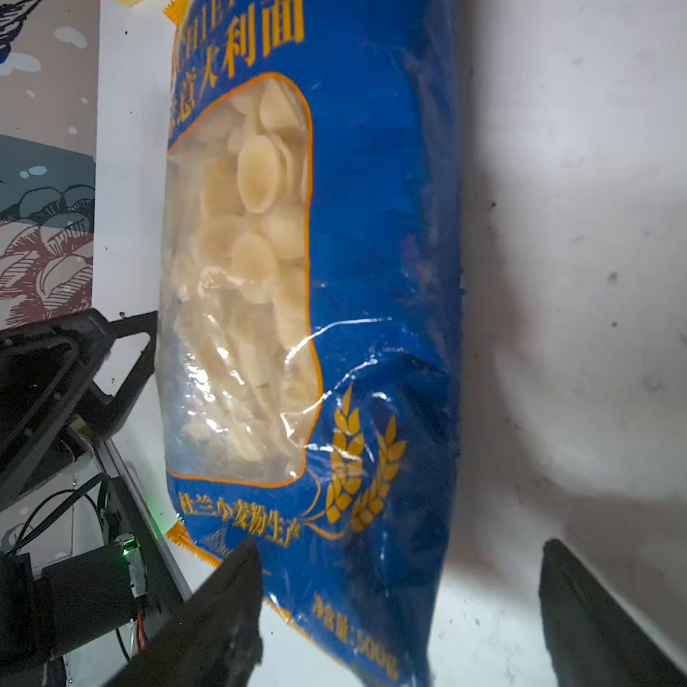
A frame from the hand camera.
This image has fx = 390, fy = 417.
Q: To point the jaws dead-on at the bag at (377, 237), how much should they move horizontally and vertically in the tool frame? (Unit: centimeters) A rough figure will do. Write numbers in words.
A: One centimetre to the left, then seven centimetres up.
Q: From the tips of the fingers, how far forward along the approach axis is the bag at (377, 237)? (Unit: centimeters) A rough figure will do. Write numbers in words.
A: Three centimetres.
